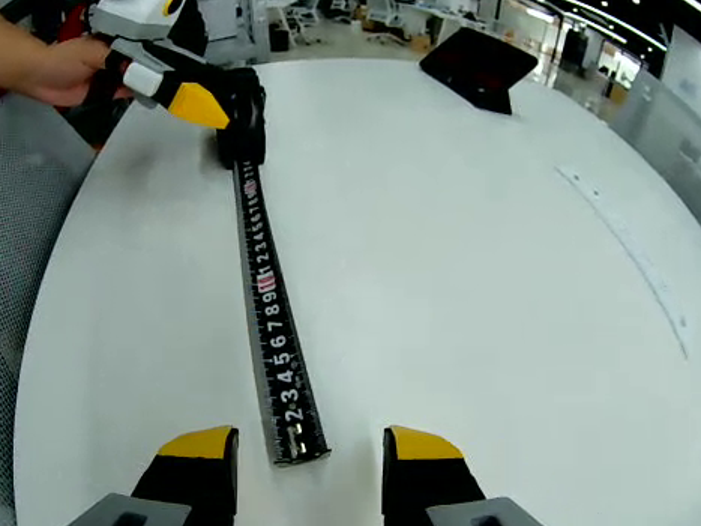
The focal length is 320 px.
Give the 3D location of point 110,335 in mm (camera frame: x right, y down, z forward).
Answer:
(-151, 46, 156)

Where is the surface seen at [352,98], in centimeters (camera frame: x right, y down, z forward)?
(0.8, -22.6, 39.8)

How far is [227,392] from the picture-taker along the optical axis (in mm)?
149

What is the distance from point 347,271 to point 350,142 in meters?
0.17

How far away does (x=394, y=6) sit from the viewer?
11.340ft

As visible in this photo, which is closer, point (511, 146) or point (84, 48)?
point (84, 48)

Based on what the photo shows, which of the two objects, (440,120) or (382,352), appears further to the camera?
(440,120)

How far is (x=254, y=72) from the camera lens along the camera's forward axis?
240 millimetres

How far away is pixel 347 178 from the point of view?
10.75 inches

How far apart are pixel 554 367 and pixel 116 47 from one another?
401mm

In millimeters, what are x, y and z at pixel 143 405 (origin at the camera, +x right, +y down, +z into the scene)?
(-111, 79, 135)

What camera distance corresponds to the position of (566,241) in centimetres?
25.8

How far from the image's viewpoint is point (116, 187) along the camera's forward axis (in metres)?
0.25

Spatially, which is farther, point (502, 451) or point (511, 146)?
point (511, 146)

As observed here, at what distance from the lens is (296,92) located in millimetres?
405

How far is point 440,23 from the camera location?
11.183 feet

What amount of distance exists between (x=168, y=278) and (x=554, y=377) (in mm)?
269

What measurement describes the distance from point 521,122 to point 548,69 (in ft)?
15.43

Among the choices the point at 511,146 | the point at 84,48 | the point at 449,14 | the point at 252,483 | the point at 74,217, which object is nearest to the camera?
the point at 252,483

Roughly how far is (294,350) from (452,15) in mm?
5018

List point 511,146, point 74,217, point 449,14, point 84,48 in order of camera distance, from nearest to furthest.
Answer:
point 84,48, point 74,217, point 511,146, point 449,14

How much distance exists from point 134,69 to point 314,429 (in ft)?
0.86

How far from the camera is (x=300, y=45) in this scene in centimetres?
313.9
